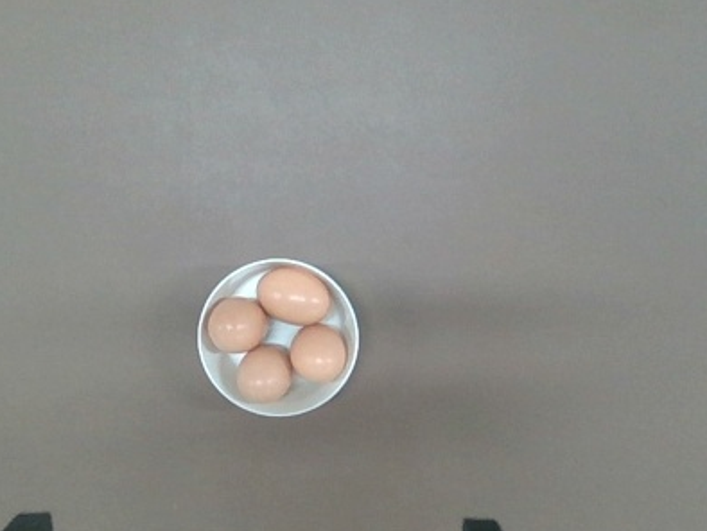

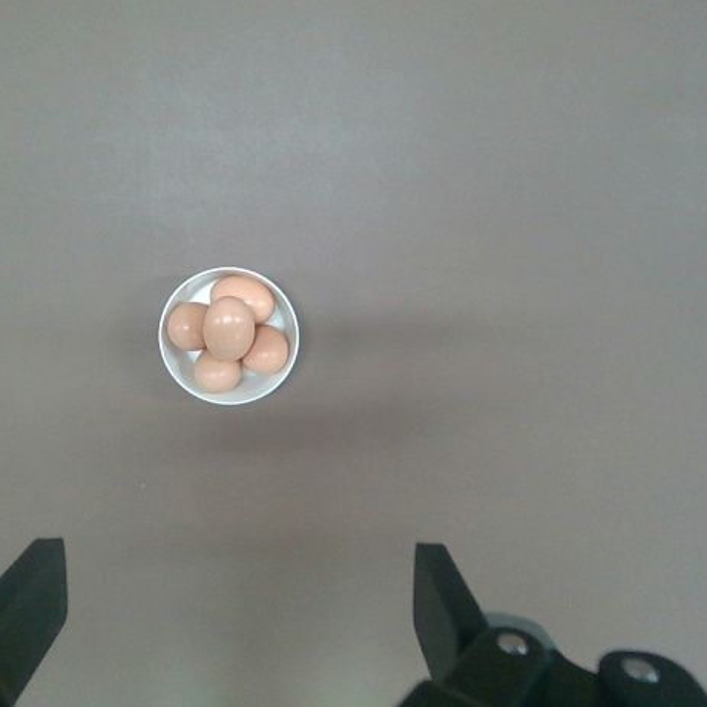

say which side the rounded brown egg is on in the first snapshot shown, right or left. left
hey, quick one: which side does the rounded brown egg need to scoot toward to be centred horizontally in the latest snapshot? right
